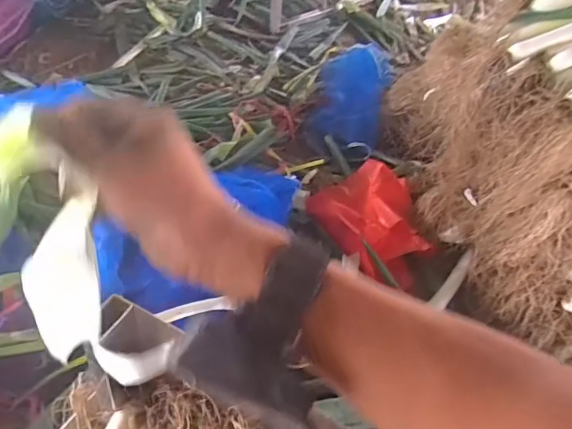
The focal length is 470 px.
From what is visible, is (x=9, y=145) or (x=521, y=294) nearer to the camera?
(x=9, y=145)

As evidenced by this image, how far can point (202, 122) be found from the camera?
3.457ft

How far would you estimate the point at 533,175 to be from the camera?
0.738 metres

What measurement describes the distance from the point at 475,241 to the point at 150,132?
68.4 cm

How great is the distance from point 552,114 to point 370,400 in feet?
2.148

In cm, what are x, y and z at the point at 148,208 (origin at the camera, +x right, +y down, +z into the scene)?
(-7.0, -0.3, 23.9)

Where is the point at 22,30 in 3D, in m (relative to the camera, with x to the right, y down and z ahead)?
(-0.728, -0.507, 1.287)

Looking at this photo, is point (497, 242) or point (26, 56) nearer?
point (497, 242)

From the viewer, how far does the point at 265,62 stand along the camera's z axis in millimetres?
1271

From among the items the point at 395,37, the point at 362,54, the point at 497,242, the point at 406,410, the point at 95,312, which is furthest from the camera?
the point at 395,37

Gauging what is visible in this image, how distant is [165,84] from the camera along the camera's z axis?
3.912 ft

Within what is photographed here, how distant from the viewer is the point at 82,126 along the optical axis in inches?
9.95

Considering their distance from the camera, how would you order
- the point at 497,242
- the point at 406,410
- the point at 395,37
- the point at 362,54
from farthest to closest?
the point at 395,37 → the point at 362,54 → the point at 497,242 → the point at 406,410

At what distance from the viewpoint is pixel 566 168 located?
689 mm

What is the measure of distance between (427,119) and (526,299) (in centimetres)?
47.0

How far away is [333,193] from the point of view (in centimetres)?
97.3

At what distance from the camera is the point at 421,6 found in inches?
67.21

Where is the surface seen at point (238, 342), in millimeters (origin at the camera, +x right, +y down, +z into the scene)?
(-22, 60, 219)

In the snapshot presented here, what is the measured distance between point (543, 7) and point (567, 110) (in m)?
0.292

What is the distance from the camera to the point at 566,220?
2.247 ft

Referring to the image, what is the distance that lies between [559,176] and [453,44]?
34.4 cm

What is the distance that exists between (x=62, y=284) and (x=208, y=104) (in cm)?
89.4

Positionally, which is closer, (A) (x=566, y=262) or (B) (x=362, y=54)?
(A) (x=566, y=262)
